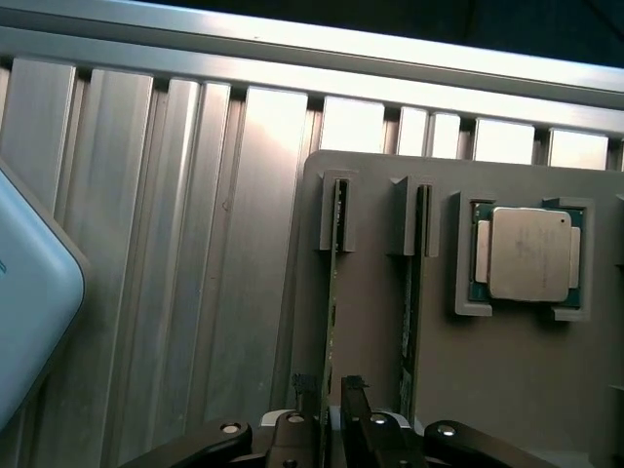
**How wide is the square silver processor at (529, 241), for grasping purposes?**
Side to side, the width of the square silver processor at (529, 241) is about 3.8 cm.

